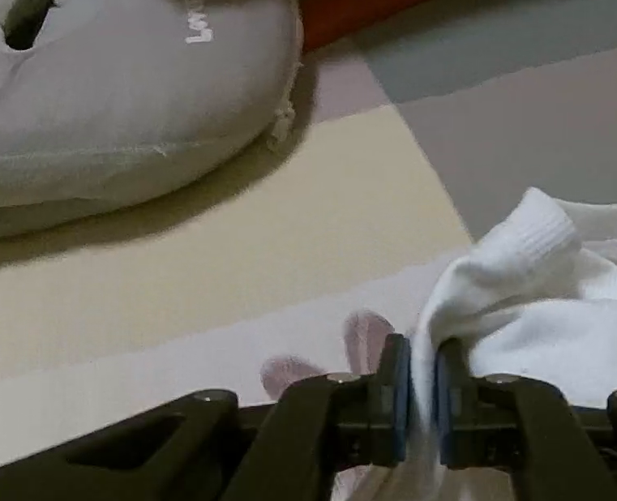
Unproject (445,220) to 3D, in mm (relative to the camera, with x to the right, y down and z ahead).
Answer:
(66, -14, 289)

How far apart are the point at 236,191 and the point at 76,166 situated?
3.48 inches

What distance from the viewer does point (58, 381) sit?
0.858ft

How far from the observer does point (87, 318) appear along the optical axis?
0.285 metres

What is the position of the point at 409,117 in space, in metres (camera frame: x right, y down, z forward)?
(0.058, -0.078, 0.348)

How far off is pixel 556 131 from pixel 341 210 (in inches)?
5.21

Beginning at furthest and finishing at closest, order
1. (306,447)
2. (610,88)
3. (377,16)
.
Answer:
1. (377,16)
2. (610,88)
3. (306,447)

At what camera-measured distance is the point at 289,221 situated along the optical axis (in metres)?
0.307

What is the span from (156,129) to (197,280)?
77 mm

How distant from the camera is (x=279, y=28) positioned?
345 mm

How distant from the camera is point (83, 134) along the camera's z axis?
0.290 m

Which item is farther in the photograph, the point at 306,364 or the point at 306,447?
the point at 306,364

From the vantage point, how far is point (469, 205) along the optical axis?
292mm

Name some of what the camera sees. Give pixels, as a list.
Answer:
- grey ring cushion (83,65)

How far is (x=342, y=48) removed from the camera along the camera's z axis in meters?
0.416

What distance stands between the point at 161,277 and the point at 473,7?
1.032ft

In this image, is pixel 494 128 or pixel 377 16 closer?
pixel 494 128

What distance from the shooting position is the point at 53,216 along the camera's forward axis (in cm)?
31.5
